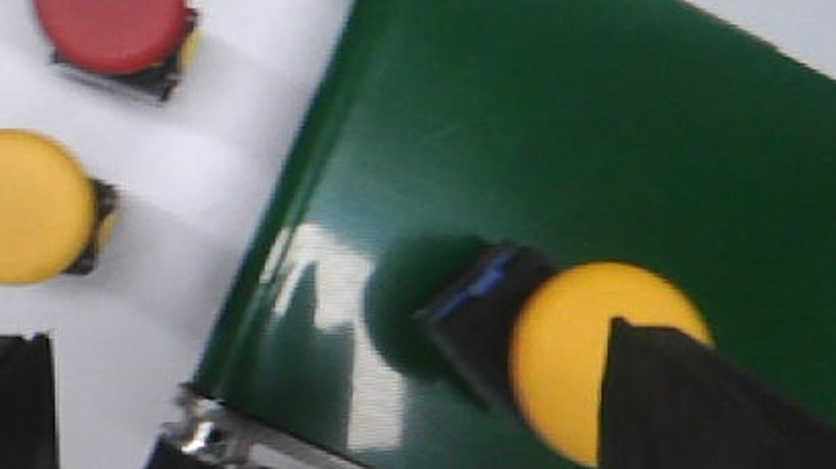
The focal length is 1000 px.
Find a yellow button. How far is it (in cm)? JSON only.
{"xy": [563, 323], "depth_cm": 20.5}
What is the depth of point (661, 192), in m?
0.270
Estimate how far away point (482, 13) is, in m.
0.265
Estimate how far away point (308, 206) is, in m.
0.255
